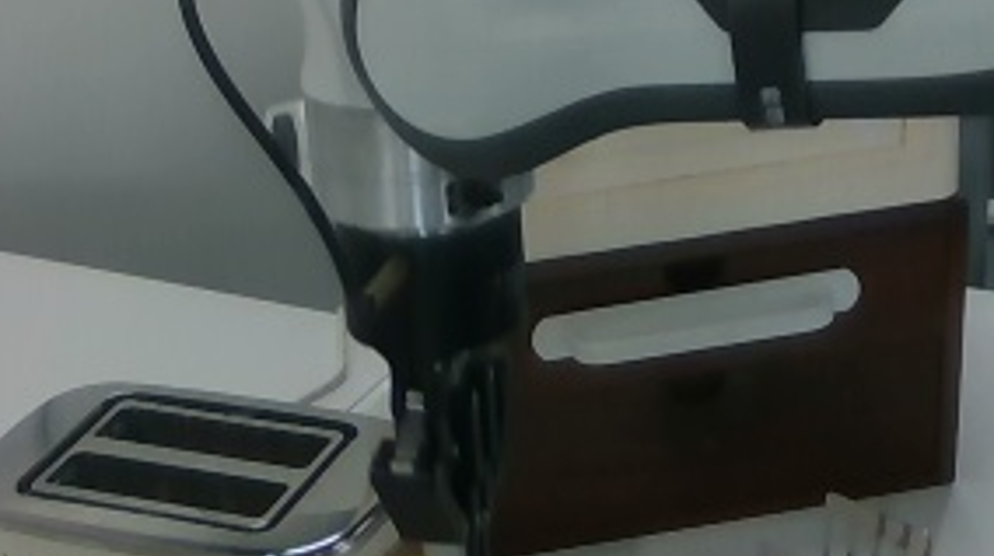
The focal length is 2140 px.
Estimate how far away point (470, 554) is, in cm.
90.5
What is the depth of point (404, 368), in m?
0.84
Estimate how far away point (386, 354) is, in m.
0.84
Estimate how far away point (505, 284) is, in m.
0.84
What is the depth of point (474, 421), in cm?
86.3
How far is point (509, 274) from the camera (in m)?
0.84
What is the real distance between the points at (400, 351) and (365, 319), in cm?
1.9
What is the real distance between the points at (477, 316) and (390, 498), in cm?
8.1
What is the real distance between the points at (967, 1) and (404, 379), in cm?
30.8
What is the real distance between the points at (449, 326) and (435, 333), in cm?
0.6
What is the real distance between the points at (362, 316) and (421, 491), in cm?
7.3
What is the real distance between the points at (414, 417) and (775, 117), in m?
0.25
